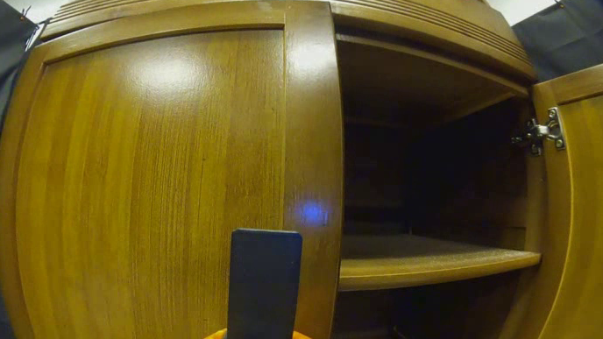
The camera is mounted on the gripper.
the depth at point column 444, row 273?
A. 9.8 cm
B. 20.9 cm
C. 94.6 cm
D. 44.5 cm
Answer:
B
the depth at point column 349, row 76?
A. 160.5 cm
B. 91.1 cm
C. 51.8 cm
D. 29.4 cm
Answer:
D
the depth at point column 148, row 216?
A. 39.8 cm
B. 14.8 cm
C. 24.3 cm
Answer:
B
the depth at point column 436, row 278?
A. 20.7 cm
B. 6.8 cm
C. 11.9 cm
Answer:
A
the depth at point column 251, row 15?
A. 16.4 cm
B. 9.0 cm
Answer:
A
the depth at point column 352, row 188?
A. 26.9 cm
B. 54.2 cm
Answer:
B
